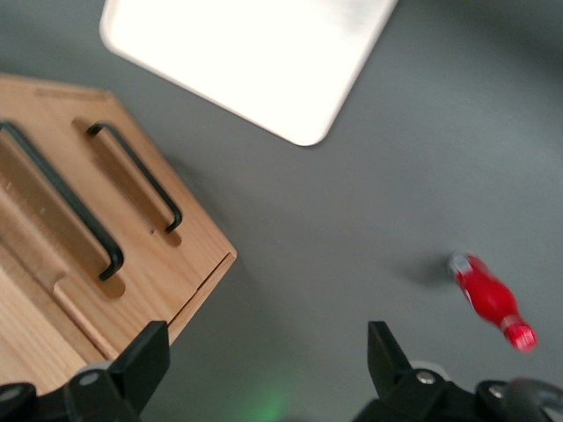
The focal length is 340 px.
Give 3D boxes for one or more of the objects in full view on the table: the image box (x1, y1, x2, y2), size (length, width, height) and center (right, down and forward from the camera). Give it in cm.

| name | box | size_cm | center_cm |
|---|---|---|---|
| red bottle | [449, 253, 537, 353] | [4.3, 3.8, 18.9] | [27.5, 10.8, 45.3] |

